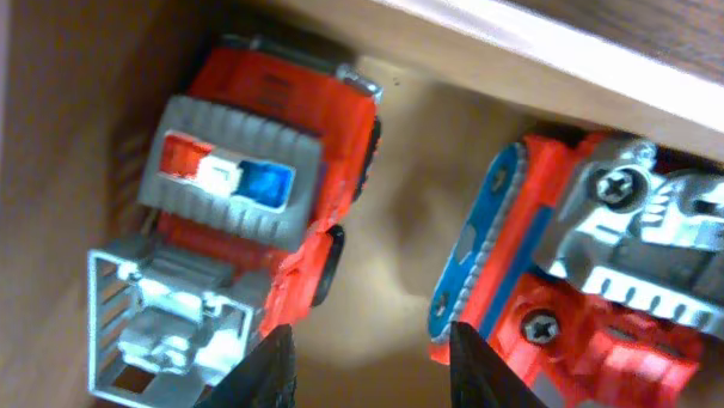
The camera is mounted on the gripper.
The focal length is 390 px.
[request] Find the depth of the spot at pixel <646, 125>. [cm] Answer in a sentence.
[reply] From the viewpoint of this photo, the spot at pixel <646, 125> is 7.6 cm away.
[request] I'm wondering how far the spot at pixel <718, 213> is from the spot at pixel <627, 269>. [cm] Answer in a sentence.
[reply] A string stretched from the spot at pixel <627, 269> to the spot at pixel <718, 213> would measure 2.4 cm.
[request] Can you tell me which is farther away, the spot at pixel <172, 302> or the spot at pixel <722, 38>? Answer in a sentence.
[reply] Comparing how far the spot at pixel <172, 302> and the spot at pixel <722, 38> are from the camera, the farther is the spot at pixel <722, 38>.
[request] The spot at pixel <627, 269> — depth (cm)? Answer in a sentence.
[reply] The distance between the lens and the spot at pixel <627, 269> is 9.8 cm.
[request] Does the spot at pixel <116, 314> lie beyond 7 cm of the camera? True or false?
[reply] True.
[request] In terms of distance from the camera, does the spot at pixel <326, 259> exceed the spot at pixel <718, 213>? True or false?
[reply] True.
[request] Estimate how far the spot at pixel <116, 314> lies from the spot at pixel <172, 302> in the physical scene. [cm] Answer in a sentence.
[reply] Measured point to point, the spot at pixel <172, 302> and the spot at pixel <116, 314> are 2.3 cm apart.
